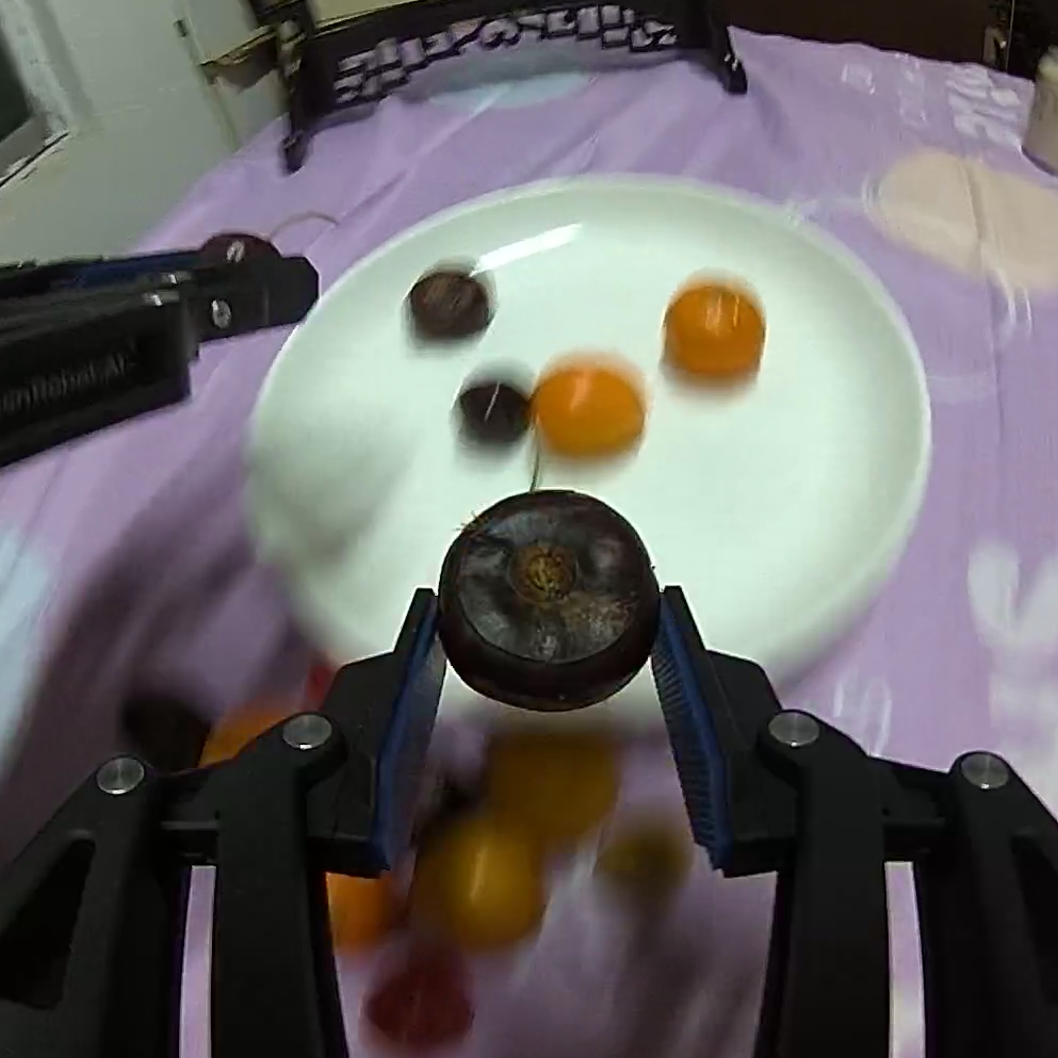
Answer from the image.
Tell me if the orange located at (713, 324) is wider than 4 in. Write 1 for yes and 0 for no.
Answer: 0
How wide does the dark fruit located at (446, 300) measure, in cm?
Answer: About 3.7 cm
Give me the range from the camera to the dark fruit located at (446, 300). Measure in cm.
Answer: About 27.8 cm
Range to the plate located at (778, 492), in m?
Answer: About 0.220 m
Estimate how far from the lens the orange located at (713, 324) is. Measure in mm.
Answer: About 232 mm
